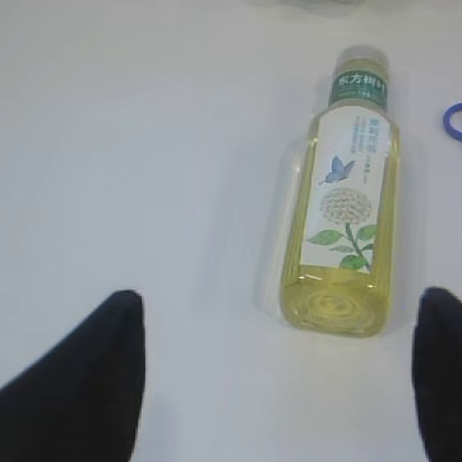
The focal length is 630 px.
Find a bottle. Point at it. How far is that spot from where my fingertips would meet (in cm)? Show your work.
Where the fingertips would meet: pixel (279, 332), depth: about 12.0 cm
Bottle: pixel (336, 277), depth: about 32.6 cm
Ahead = object depth - fingertip depth = 32.6 - 12.0 = 20.6 cm
Right of the fingertips: about 3.3 cm
Down from the fingertips: about 2.6 cm
Straight-line distance = sqrt(ahead^2 + right^2 + down^2) = sqrt(20.6^2 + 3.3^2 + 2.6^2) = 21.0 cm
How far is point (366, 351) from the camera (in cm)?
36.4
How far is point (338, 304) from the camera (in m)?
0.337
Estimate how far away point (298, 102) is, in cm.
48.6
